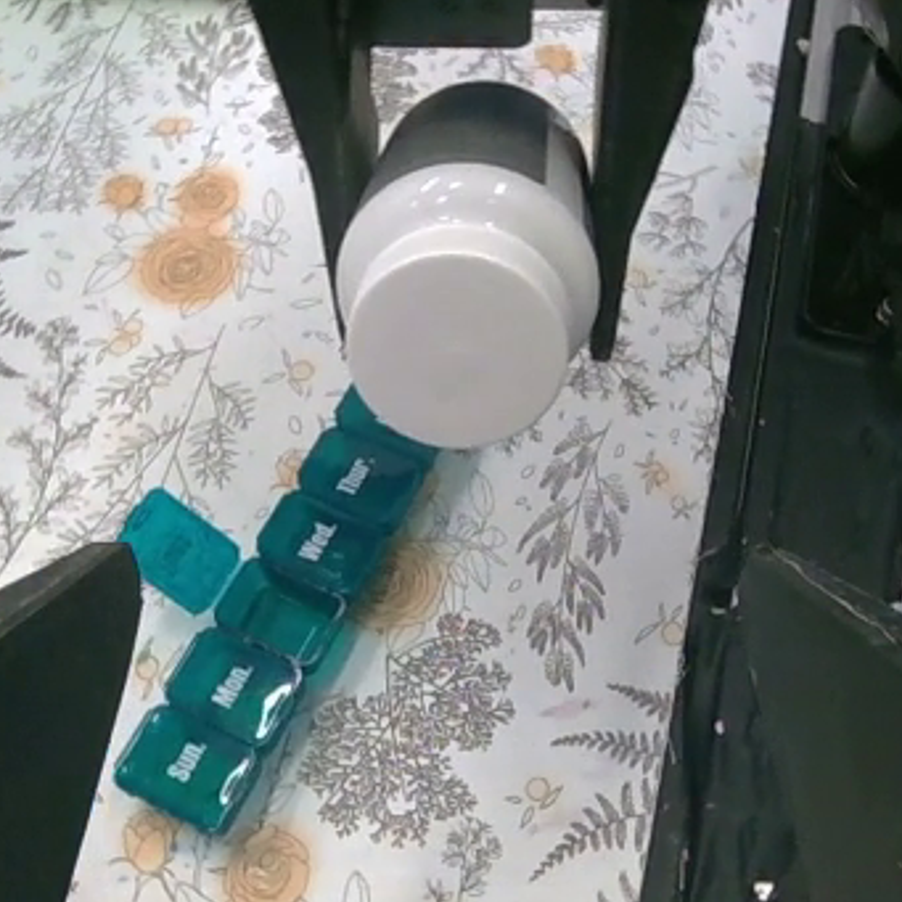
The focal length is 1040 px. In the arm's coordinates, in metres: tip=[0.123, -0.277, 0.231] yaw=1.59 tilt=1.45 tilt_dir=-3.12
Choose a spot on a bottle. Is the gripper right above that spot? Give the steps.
Bottle: pixel (466, 276)
Where the gripper would land: (433, 866)
Error right in the picture ≈ 0.004 m
Error up in the picture ≈ 0.050 m
Picture right, in the arm's axes = (cos(yaw), sin(yaw)) = (cos(1.59), sin(1.59)) = (-0.019, 1.000)
Picture up, in the arm's axes = (-sin(yaw), cos(yaw)) = (-1.000, -0.019)
Move = error right * picture right + error up * picture up = 0.004 * (-0.019, 1.000) + 0.050 * (-1.000, -0.019) = (-0.050, 0.003) m
Goal = tip + move = (0.123, -0.277) + (-0.050, 0.003) = (0.073, -0.274) m
Distance to move = sqrt((-0.050)^2 + 0.003^2) = 0.050 m
Lined up (within 0.02 m)? 0.050 >= 0.02, so no
